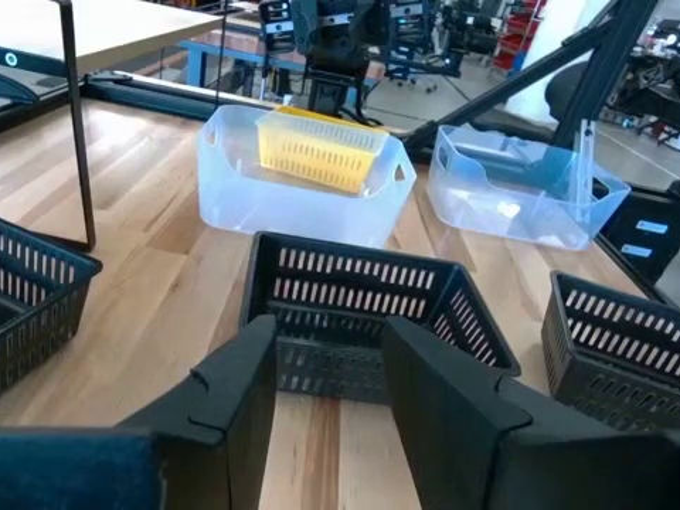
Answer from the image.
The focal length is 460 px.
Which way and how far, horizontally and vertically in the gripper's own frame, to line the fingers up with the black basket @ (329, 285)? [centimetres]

right by 1.3 centimetres and down by 7.9 centimetres

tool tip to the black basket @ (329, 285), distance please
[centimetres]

23.1 centimetres

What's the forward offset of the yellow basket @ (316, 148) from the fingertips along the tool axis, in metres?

0.445 metres

